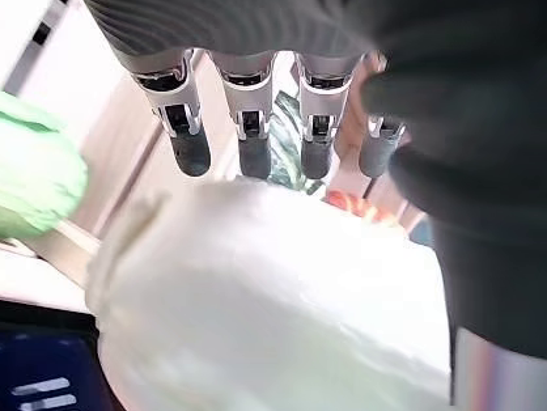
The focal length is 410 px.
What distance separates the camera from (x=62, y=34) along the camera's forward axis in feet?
1.026

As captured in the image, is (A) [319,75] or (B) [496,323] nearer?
(B) [496,323]

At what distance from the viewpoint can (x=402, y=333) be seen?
0.102m

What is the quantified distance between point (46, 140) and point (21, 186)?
0.105 ft

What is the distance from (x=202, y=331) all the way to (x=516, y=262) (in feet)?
0.265

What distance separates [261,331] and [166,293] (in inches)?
1.28

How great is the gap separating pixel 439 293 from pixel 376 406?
0.111 feet

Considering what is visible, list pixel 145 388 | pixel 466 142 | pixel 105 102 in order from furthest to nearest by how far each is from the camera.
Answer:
pixel 105 102 > pixel 145 388 > pixel 466 142

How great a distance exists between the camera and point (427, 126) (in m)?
0.059

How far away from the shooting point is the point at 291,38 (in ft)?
0.296

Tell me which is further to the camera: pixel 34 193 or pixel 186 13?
pixel 34 193

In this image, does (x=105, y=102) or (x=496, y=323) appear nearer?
(x=496, y=323)

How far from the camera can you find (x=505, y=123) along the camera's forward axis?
50mm

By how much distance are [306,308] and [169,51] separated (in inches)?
2.79

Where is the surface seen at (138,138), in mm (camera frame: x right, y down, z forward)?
(-109, -53, 346)

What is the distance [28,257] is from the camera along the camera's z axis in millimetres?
259

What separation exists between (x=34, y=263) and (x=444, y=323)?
0.812 ft

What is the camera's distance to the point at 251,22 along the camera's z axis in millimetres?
85

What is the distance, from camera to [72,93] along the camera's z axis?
330mm

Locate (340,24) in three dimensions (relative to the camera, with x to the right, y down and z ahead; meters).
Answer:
(0.011, -0.028, 0.069)

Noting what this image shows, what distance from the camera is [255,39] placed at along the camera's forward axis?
0.090m

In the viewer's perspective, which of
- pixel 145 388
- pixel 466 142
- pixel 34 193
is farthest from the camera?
pixel 34 193

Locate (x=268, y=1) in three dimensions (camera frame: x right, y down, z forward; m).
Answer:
(-0.001, -0.035, 0.077)
